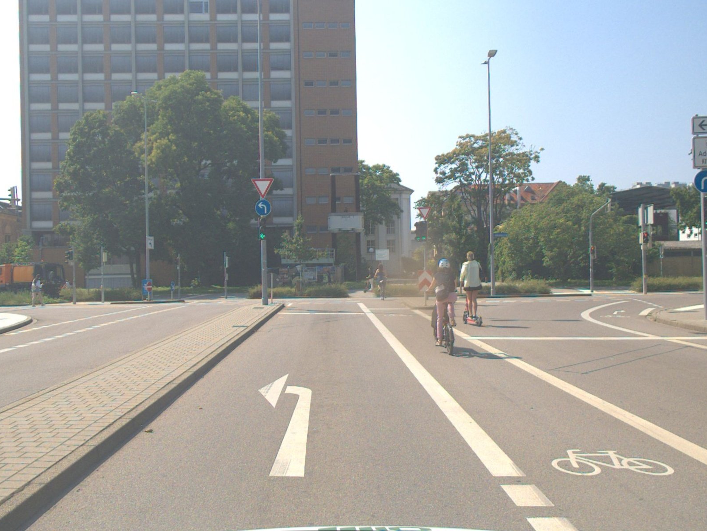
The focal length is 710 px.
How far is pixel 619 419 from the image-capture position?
732 centimetres

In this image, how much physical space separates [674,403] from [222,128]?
61714 millimetres

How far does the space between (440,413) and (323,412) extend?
1.26 meters

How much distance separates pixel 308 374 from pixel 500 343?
5.65 m

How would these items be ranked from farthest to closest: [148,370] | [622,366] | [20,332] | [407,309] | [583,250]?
[583,250] → [407,309] → [20,332] → [622,366] → [148,370]

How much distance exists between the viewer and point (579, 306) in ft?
85.4

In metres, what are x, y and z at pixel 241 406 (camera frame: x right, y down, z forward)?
(-1.23, 1.48, 7.84)

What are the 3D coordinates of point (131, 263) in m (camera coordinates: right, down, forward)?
(-21.71, -0.22, 69.19)

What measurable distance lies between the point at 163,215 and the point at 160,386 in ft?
183

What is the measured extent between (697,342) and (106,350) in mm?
11921

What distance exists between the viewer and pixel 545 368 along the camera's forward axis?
11.0m

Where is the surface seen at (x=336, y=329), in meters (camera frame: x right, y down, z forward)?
(-0.41, 1.50, 17.58)

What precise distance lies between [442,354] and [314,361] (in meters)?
2.54

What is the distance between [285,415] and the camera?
295 inches

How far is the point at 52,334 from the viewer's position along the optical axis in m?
18.0

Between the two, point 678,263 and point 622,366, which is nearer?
point 622,366

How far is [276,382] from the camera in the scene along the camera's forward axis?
9531 millimetres

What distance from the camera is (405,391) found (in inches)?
351

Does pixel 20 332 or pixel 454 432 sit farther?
pixel 20 332

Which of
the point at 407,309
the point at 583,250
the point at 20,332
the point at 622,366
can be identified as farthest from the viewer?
the point at 583,250

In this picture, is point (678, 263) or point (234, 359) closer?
point (234, 359)

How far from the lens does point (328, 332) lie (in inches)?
665

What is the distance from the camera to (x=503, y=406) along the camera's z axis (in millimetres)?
8111
